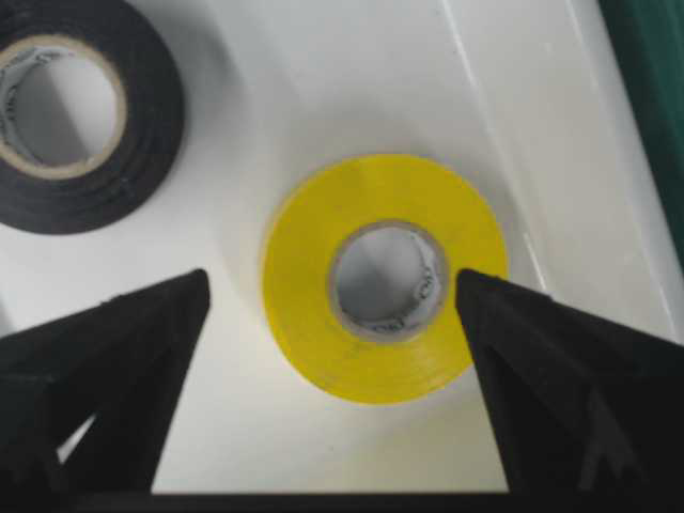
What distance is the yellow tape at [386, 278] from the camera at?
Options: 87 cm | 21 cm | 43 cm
21 cm
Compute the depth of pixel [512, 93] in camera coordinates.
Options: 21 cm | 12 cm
21 cm
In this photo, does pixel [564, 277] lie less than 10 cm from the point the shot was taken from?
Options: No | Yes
No
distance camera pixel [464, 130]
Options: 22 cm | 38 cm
22 cm
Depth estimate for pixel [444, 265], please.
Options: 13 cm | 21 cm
21 cm
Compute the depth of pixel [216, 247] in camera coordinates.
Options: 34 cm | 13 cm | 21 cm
21 cm
